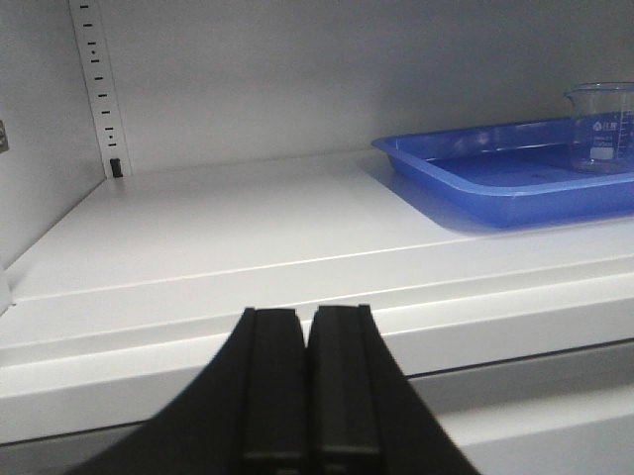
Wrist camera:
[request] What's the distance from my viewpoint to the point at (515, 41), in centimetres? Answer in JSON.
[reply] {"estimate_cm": 65.2}
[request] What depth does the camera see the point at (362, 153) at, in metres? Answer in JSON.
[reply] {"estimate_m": 0.617}
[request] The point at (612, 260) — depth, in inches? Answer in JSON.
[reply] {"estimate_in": 10.5}
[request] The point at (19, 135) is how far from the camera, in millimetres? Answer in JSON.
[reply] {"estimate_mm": 381}
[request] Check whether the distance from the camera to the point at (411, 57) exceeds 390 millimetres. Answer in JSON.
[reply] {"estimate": true}
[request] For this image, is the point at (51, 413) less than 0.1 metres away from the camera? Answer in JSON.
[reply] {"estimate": false}
